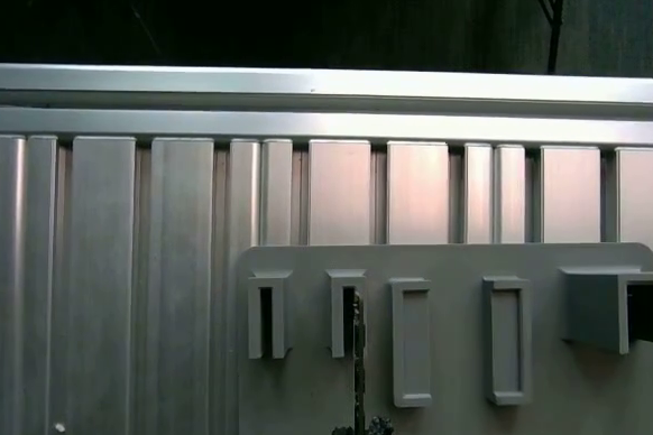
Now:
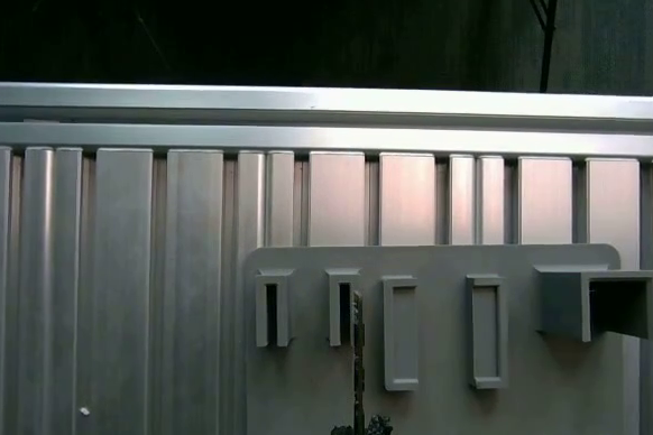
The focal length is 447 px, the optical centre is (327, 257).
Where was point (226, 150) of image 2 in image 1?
[216, 139]
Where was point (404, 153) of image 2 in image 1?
[414, 141]
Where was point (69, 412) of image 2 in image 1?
[41, 430]
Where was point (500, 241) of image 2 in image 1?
[521, 240]
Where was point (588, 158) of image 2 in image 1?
[618, 148]
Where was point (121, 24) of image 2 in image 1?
[118, 19]
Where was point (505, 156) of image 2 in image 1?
[526, 145]
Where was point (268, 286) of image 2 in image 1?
[262, 289]
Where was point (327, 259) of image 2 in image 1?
[328, 259]
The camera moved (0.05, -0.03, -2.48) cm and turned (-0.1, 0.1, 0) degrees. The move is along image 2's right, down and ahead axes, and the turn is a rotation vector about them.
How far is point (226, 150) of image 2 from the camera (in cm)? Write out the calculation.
In image 1: (216, 139)
Lens distortion: small
Without the rotation = (216, 139) rotated by (0.1, -0.1, 0) degrees = (215, 138)
Disparity in y = 138 - 150 = -12 px
Pixels from centre = 138 - 257 = -119 px
Depth = (focal length * move down - pixels from centre * move ahead) / disparity = (447 * (-0.03) - (-119) * (-2.48)) / (-12) = (-13.41 - 295.12) / (-12) = -308.53 / (-12) = 25.7 cm
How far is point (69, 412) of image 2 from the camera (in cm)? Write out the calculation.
In image 1: (41, 430)
Lens distortion: small
Without the rotation = (41, 430) rotated by (0.1, -0.1, 0) degrees = (40, 429)
Disparity in x = 40 - 69 = -29 px
Pixels from centre = 40 - 327 = -287 px
Depth = (focal length * move right - pixels from centre * move ahead) / disparity = (447 * 0.05 - (-287) * (-2.48)) / (-29) = (22.35 - 711.76) / (-29) = -689.41 / (-29) = 23.8 cm
